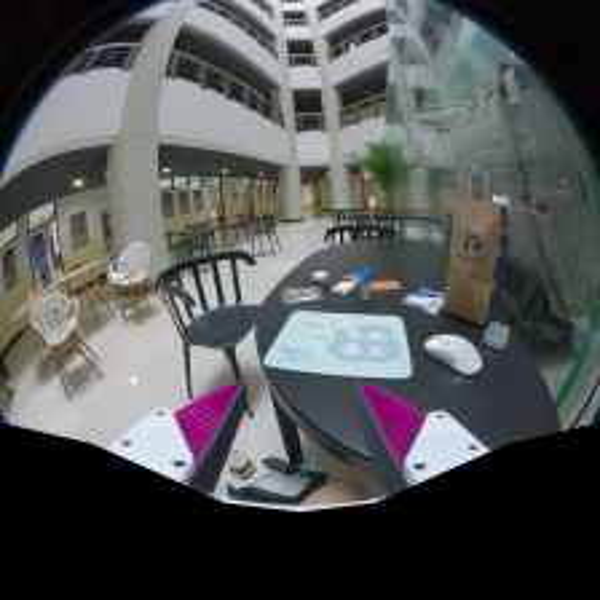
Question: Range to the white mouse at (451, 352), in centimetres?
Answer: ~33.2 centimetres

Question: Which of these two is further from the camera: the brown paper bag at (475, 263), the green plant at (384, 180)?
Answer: The green plant

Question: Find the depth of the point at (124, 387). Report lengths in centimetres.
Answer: ~130.2 centimetres

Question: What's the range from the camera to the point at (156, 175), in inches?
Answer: ~108.9 inches

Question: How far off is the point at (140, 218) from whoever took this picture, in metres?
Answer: ~2.715 metres

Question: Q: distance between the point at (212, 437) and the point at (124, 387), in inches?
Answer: ~74.1 inches

